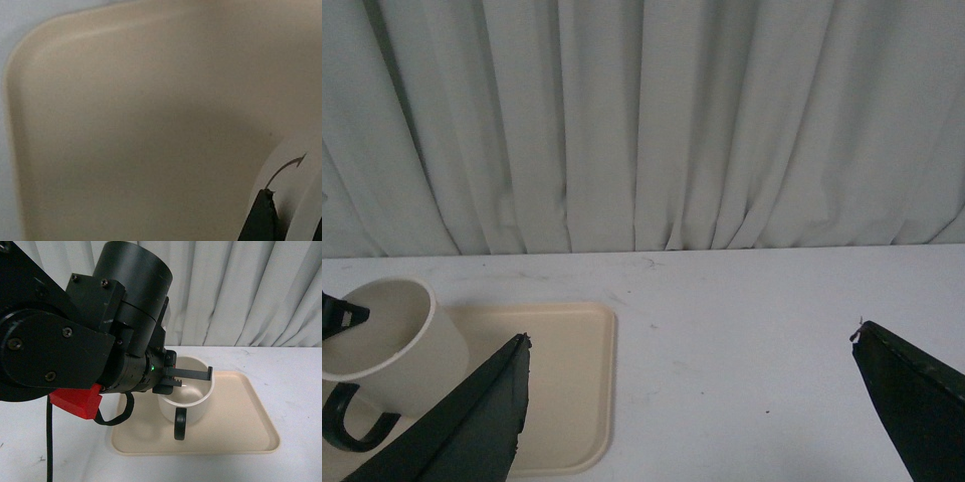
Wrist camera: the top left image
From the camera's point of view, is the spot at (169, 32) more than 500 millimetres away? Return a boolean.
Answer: False
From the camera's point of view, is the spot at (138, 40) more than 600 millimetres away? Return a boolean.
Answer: False
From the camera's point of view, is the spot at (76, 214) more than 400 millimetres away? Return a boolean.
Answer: False
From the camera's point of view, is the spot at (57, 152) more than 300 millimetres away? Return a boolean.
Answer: False
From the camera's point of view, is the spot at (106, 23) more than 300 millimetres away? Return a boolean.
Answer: False
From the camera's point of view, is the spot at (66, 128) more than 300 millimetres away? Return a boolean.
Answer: False
